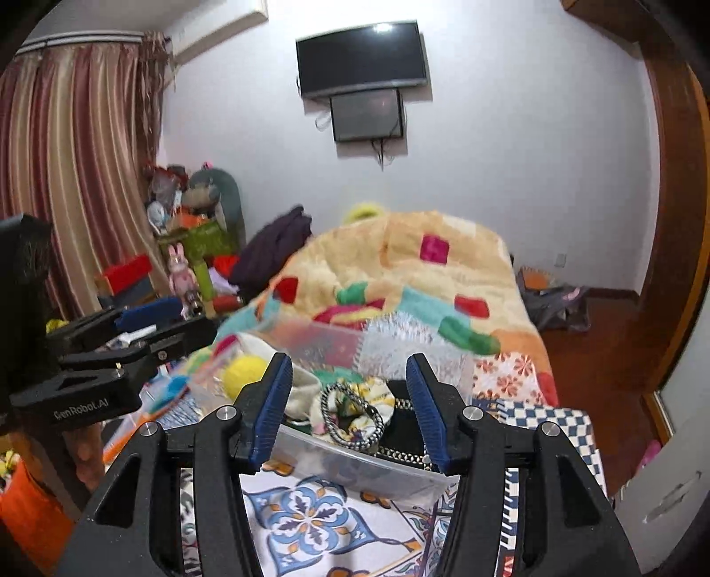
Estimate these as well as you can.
Which one is deeper in the image, the spot at x=470, y=132 or the spot at x=221, y=195? Answer in a sentence. Of the spot at x=221, y=195 and the spot at x=470, y=132, the one farther from the camera is the spot at x=221, y=195.
Determine whether the spot at x=250, y=278 or the spot at x=494, y=333 is closer to the camera. Answer in a sentence. Comparing the spot at x=250, y=278 with the spot at x=494, y=333, the nearer to the camera is the spot at x=494, y=333.
What is the depth value of the spot at x=420, y=444? Answer in a sentence. The camera is separated from the spot at x=420, y=444 by 200 millimetres.
Is the spot at x=344, y=508 more than 140 millimetres from where the picture was taken? Answer yes or no. yes
